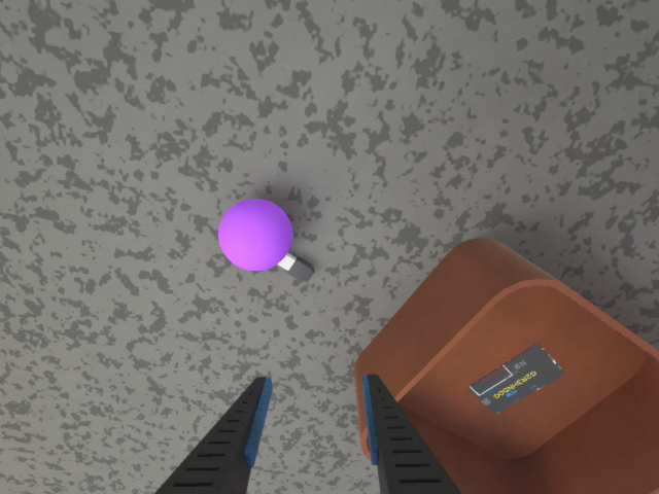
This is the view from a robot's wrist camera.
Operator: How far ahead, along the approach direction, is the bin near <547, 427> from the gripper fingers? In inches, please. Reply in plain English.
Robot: Projected onto the approach axis, the distance from the fingertips to the bin near <547, 427> comes to 6.3 in.
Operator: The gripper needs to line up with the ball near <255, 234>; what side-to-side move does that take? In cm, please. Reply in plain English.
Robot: Relative to the jaws, the side-to-side position of the ball near <255, 234> is 4.8 cm to the left.
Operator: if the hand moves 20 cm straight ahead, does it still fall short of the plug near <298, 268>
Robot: No.
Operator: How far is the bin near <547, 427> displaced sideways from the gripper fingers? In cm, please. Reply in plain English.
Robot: The left/right displacement of the bin near <547, 427> relative to the tool tip is 25.2 cm to the right.
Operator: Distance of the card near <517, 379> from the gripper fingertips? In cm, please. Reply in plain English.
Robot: From the fingertips, the distance to the card near <517, 379> comes to 29.6 cm.
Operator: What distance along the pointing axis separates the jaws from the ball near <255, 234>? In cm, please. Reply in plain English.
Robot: In the pointing direction, the distance still to close between the jaws and the ball near <255, 234> is 10.5 cm.
